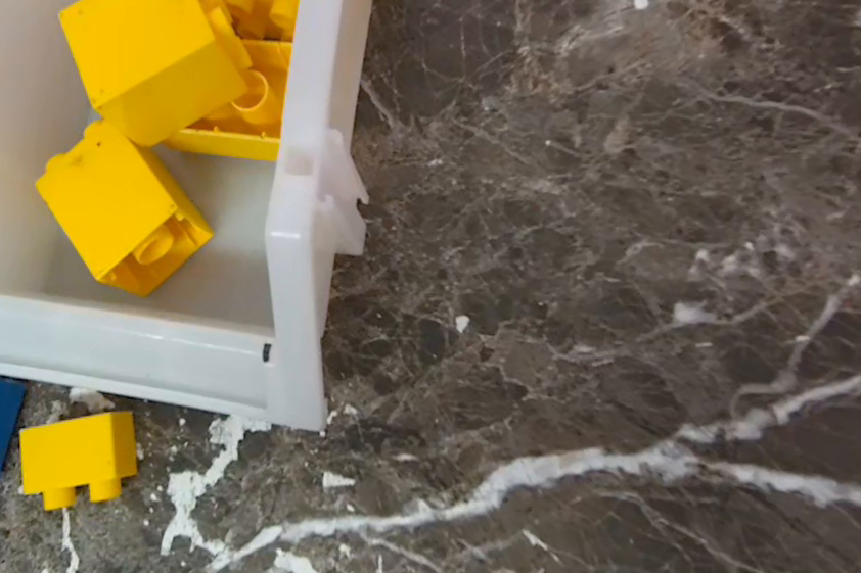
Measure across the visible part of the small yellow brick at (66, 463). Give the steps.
Physical span: about 3.6 cm
Edges: (21, 471), (137, 451)
Span in pixels = sqrt((137 - 21)^2 + (471 - 451)^2) = 118 px
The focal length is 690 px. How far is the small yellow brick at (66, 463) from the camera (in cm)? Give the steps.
Depth = focal length * physical span / span in pixels = 690 * 3.6 / 118 = 21.1 cm
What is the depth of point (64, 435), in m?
0.22
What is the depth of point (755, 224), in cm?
20.7
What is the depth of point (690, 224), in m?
0.21
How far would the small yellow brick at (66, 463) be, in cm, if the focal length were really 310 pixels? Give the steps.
Depth = focal length * physical span / span in pixels = 310 * 3.6 / 118 = 9.5 cm
